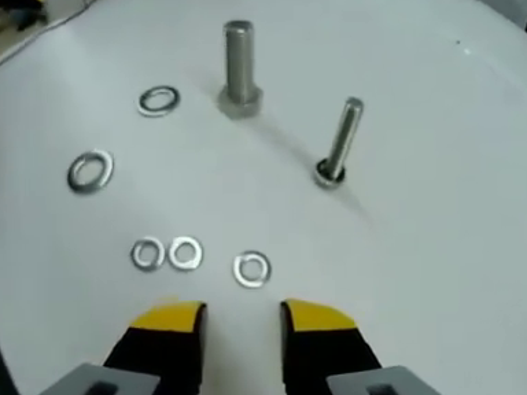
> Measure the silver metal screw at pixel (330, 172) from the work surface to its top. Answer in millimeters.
60 mm
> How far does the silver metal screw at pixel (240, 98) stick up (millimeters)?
67 mm
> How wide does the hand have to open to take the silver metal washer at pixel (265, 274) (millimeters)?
19 mm
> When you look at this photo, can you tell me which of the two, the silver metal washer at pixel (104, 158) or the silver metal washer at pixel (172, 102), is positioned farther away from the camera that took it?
The silver metal washer at pixel (172, 102)
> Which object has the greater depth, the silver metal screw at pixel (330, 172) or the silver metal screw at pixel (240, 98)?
The silver metal screw at pixel (240, 98)
